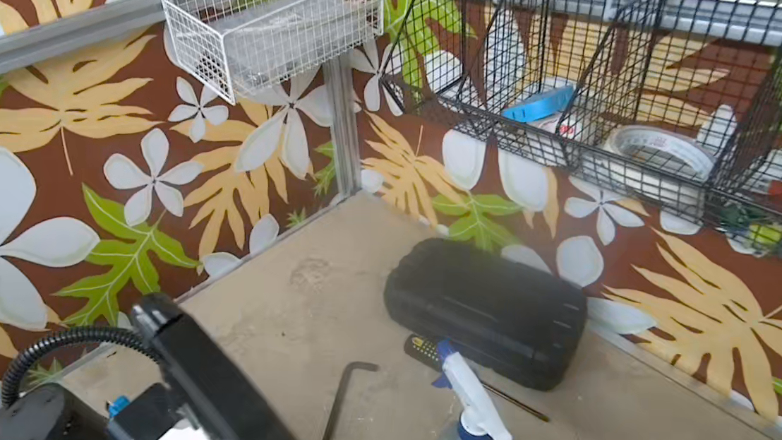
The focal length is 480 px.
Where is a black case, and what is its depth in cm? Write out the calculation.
Position in the image: (511, 315)
Edge pixels: (398, 263), (576, 348)
Apparent size = sqrt((576 - 398)^2 + (348 - 263)^2) = 197 px
Physical size: about 24.5 cm
Distance = focal length * physical size / apparent size = 480 * 24.5 / 197 = 59.7 cm
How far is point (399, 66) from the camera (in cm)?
75.0
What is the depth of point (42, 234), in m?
0.665
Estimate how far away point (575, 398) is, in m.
0.581
